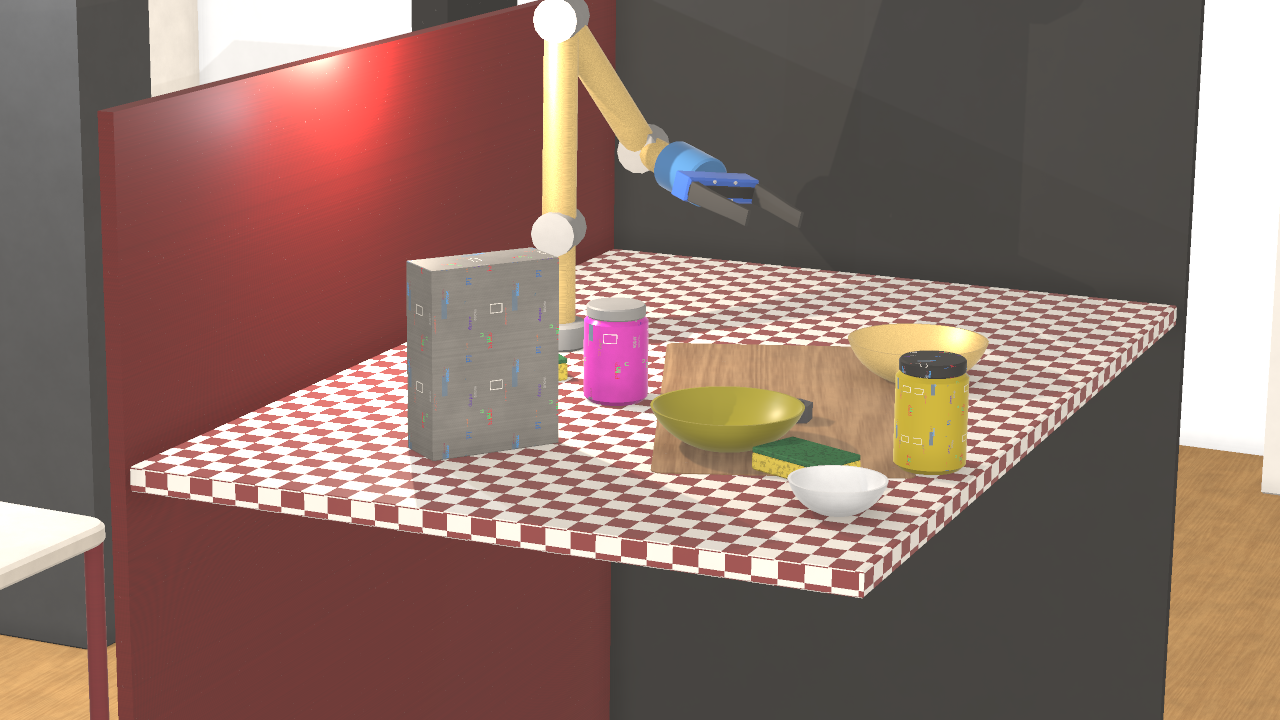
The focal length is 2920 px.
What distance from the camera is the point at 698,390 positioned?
3.416 m

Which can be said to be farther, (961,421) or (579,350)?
(579,350)

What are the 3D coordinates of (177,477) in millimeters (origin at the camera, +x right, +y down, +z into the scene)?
(-508, 129, 3211)

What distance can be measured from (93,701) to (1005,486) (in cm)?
135.8

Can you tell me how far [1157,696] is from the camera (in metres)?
4.206

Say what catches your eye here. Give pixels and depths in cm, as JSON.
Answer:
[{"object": "jar", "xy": [931, 412], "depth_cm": 320.9}, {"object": "bowl", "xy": [837, 488], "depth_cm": 313.8}]

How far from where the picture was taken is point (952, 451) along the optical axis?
3226 millimetres

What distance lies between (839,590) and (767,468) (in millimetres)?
334

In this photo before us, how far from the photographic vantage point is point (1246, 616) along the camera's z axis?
5.260 meters

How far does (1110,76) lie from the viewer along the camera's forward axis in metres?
4.035

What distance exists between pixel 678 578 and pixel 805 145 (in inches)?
28.03

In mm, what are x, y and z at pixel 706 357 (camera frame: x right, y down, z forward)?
(85, -3, 3744)

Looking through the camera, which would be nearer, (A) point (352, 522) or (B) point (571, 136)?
(A) point (352, 522)

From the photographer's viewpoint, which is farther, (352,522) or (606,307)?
(606,307)

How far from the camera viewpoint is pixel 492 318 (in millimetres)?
3268

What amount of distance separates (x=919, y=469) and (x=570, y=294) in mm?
700

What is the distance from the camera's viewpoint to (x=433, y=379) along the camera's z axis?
3.246m

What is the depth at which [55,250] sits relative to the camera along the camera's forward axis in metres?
4.861
